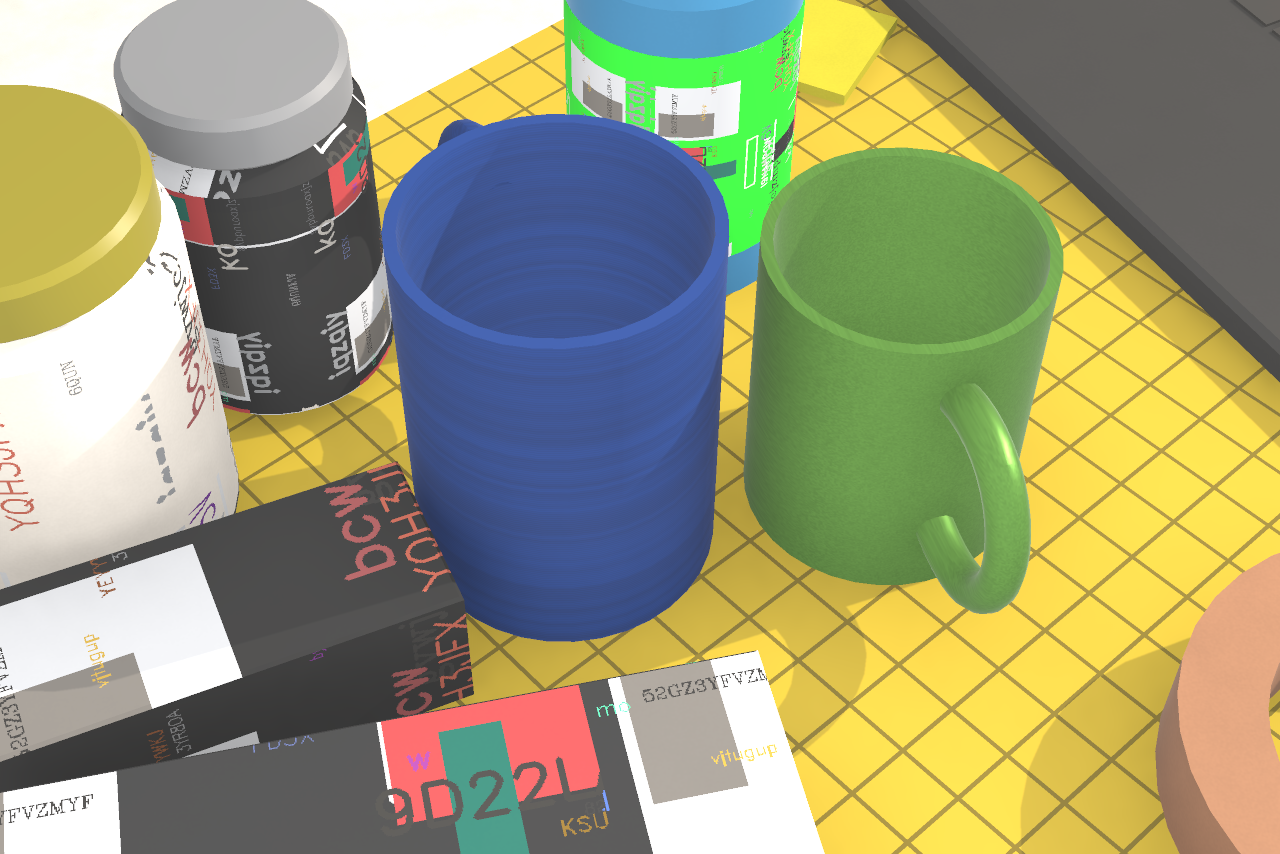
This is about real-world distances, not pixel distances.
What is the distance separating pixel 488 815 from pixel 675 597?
0.340 ft

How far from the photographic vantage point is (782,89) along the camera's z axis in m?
0.505

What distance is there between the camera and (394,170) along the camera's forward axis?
58.2 cm

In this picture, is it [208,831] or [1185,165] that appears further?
[1185,165]

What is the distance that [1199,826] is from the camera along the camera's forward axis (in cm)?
41.6

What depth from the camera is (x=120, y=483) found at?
433 mm

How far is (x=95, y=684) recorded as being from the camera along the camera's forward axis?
41.1 cm

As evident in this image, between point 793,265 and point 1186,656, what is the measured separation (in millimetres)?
131

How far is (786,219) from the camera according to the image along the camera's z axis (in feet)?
1.491

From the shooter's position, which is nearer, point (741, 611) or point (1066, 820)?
point (1066, 820)

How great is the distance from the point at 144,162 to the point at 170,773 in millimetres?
130

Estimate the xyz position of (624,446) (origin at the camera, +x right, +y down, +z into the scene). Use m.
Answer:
(-0.003, 0.004, 0.417)

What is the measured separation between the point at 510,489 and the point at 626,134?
0.085 metres

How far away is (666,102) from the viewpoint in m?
0.492

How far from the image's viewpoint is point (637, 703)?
40.2cm

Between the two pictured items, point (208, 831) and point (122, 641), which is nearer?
point (208, 831)

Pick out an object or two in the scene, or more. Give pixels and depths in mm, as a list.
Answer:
- jar [266,192]: 452 mm

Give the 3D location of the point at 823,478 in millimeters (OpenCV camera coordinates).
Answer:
(44, 12, 456)
